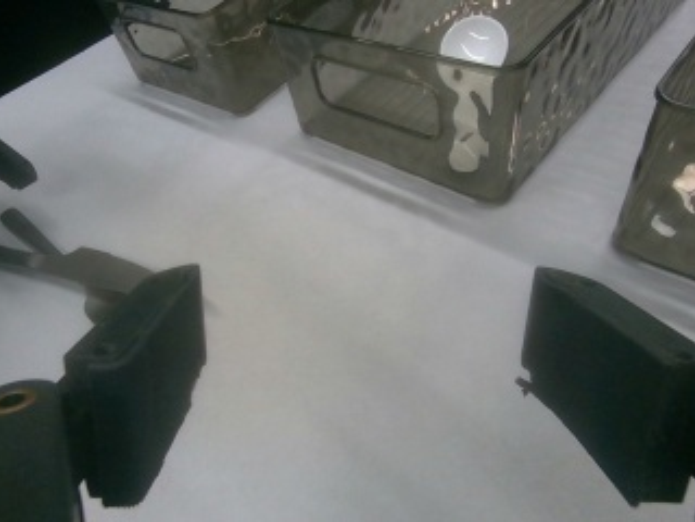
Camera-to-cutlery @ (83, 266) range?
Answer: Approx. 0.256 m.
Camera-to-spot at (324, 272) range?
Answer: Approx. 0.238 m.
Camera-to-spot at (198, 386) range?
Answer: Approx. 0.208 m.
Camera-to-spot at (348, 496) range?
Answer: Approx. 0.170 m.
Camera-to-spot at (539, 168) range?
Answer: Approx. 0.261 m.
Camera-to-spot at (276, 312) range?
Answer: Approx. 0.228 m.
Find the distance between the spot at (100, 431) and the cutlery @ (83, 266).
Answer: Approx. 0.224 m.
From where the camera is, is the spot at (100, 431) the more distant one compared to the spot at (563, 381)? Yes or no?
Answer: No.
